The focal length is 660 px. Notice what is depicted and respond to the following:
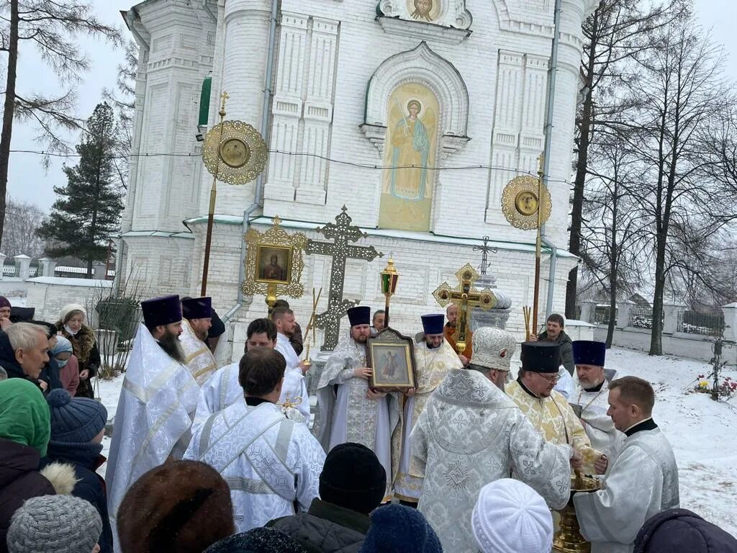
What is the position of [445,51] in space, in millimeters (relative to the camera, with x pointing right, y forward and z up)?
(1796, 15398, 5271)

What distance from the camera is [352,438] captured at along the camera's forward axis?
5820 mm

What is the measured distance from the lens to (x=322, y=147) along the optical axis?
14.8m

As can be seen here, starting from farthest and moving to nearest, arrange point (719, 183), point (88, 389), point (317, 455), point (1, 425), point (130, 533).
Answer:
1. point (719, 183)
2. point (88, 389)
3. point (317, 455)
4. point (1, 425)
5. point (130, 533)

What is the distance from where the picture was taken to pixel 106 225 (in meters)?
31.8

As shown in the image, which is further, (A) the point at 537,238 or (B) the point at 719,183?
(B) the point at 719,183

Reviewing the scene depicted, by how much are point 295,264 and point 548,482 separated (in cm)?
748

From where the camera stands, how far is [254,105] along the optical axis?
48.3ft

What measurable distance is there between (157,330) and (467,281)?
3754 millimetres

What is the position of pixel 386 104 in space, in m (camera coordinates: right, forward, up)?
(0.41, 15.15, 3.97)

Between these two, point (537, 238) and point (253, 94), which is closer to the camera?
point (537, 238)

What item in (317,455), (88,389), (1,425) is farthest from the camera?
(88,389)

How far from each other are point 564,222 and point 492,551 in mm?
15186

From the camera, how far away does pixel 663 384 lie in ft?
48.6

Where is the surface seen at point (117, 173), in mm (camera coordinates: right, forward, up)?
(-12323, 32281, 5039)

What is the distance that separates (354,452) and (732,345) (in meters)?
16.8

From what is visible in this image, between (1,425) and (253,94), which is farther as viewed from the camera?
(253,94)

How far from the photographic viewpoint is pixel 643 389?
342cm

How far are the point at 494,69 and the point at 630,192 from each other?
26.5ft

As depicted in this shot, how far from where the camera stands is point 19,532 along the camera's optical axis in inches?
71.1

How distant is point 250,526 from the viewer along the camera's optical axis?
3.06 meters

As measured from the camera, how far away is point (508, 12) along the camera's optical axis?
1566 centimetres

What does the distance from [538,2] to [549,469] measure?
15112 mm
